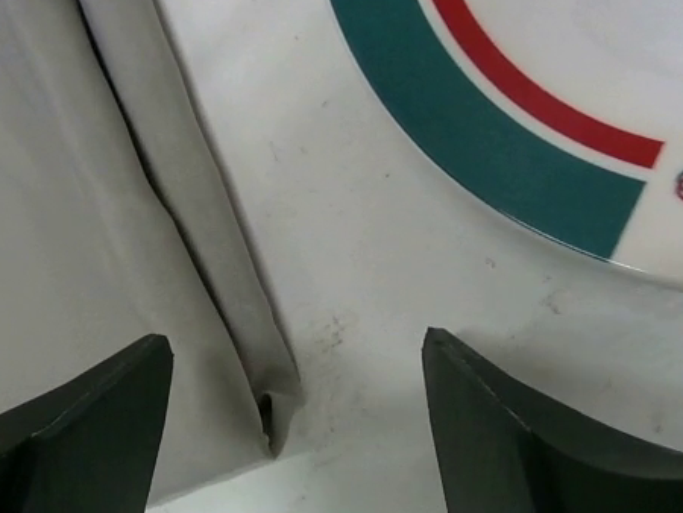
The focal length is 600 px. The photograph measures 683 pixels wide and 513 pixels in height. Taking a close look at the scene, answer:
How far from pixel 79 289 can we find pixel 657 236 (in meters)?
0.202

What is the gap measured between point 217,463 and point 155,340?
0.079 metres

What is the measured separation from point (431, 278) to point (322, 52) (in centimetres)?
7.0

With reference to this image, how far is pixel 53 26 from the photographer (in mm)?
222

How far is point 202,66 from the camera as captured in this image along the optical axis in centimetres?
19.0

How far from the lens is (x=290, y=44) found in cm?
17.4

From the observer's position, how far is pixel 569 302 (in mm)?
141

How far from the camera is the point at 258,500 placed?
0.198 m

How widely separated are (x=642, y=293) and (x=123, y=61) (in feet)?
0.566

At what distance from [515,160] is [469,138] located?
0.42 inches

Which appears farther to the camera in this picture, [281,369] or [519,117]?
[281,369]

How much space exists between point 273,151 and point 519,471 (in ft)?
0.409

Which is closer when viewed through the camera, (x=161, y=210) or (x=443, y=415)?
(x=443, y=415)

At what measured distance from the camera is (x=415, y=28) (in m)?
0.140

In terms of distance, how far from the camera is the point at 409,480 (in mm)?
167

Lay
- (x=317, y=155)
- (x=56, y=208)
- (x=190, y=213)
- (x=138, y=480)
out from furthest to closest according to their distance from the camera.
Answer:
(x=56, y=208) > (x=190, y=213) > (x=317, y=155) > (x=138, y=480)

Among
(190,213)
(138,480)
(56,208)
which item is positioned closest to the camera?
(138,480)

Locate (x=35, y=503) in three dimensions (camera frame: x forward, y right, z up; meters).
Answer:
(0.076, -0.040, -0.033)

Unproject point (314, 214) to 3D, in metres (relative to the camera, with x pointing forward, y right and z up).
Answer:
(0.174, -0.008, 0.012)

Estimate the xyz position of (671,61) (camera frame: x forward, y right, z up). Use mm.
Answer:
(125, 68, 40)

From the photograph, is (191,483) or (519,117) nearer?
(519,117)

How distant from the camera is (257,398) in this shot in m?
0.187

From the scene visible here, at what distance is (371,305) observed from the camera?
16.8 centimetres
